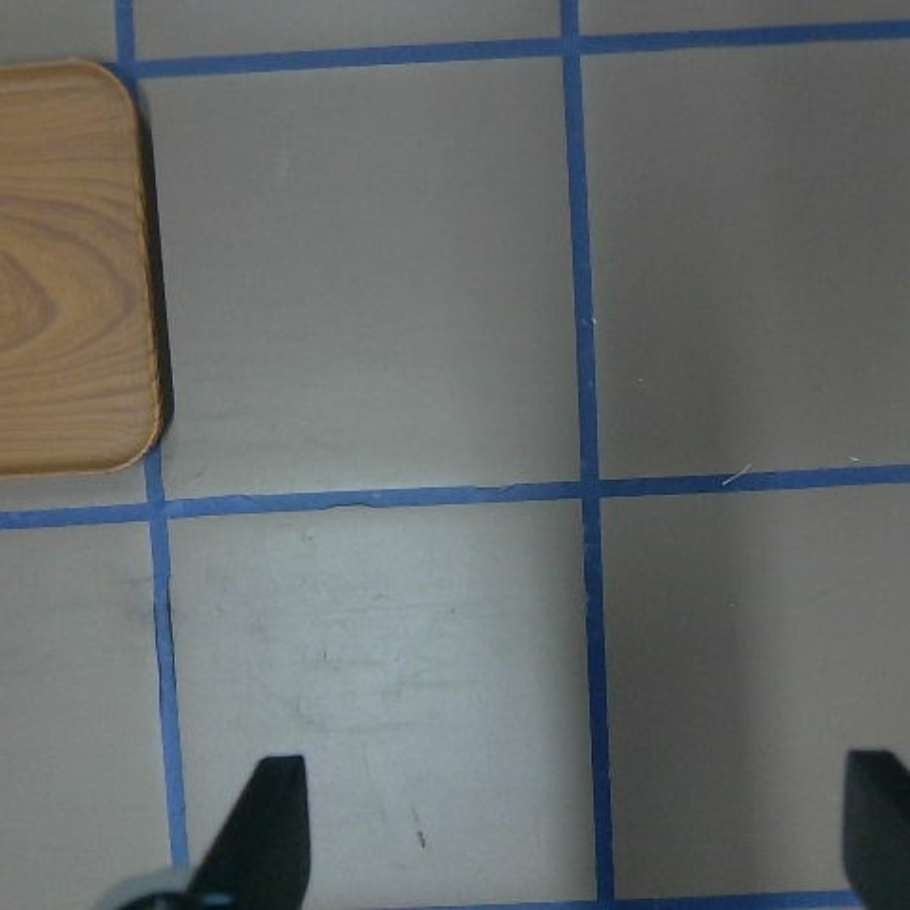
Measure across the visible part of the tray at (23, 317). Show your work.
Actual span ~ 22.2 cm
Opposite edges: (5, 68), (27, 473)
Apparent span = sqrt((27 - 5)**2 + (473 - 68)**2) = 406 px
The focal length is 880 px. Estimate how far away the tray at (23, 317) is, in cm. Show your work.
Distance from the camera = focal length * actual span / apparent span = 880 * 22.2 / 406 = 48.1 cm
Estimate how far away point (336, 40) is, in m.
0.477
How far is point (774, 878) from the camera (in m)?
0.499
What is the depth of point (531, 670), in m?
0.495
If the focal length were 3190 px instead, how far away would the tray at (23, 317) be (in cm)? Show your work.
Distance from the camera = focal length * actual span / apparent span = 3190 * 22.2 / 406 = 174.4 cm
